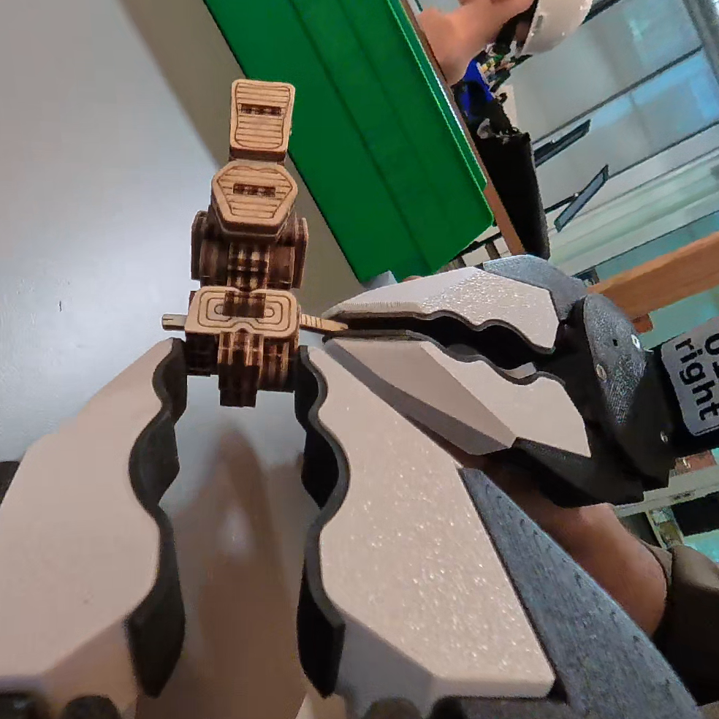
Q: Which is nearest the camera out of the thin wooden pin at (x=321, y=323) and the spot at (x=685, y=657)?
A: thin wooden pin at (x=321, y=323)
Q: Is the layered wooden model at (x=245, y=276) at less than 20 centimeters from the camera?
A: Yes.
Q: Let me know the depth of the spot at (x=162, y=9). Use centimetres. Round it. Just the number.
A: 33
